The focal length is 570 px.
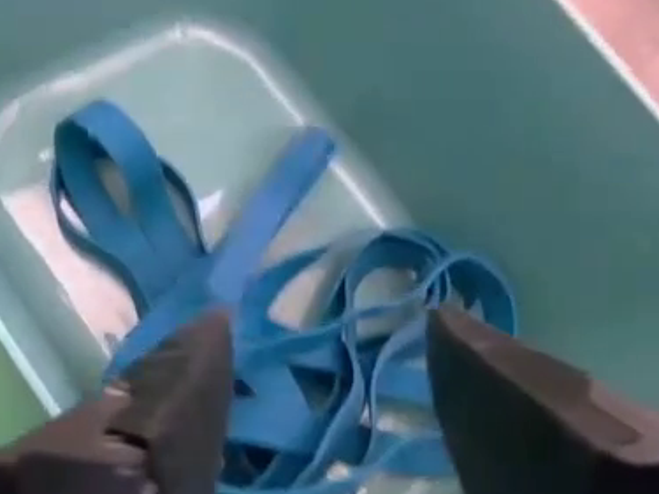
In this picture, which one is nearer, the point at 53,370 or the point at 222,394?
the point at 222,394

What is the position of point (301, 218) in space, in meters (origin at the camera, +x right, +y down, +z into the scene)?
(-0.013, -0.013, 0.261)

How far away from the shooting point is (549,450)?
0.229 feet

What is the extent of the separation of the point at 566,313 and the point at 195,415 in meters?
0.20

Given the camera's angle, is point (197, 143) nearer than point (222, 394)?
No

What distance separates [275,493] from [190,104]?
0.17 metres

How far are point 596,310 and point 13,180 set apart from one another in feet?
0.78

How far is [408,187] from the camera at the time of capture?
274 mm

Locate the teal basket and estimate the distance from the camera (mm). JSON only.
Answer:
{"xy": [550, 159], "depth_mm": 223}

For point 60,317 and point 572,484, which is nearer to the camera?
point 572,484

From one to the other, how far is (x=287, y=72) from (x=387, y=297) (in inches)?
4.66

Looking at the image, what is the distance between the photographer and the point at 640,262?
219mm

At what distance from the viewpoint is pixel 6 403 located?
197 millimetres

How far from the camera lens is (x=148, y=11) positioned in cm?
24.3

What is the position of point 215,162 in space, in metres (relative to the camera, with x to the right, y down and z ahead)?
(-0.051, -0.038, 0.253)

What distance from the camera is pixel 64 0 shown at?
207 millimetres

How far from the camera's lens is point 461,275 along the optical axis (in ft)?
0.83

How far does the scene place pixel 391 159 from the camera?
27.2 cm
